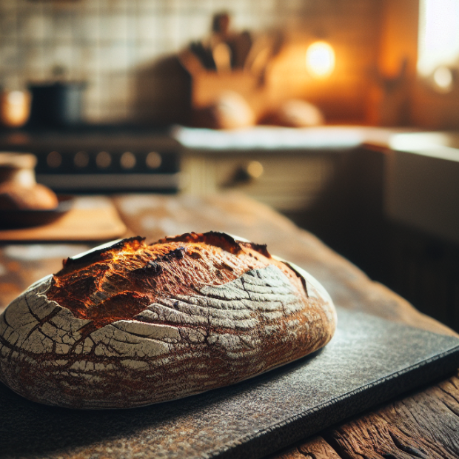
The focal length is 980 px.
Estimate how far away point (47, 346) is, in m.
1.486
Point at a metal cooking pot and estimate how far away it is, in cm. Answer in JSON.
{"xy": [57, 104], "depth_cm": 356.2}
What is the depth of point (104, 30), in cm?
386.9
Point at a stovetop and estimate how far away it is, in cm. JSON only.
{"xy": [66, 158], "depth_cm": 329.2}
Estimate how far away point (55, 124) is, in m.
3.594
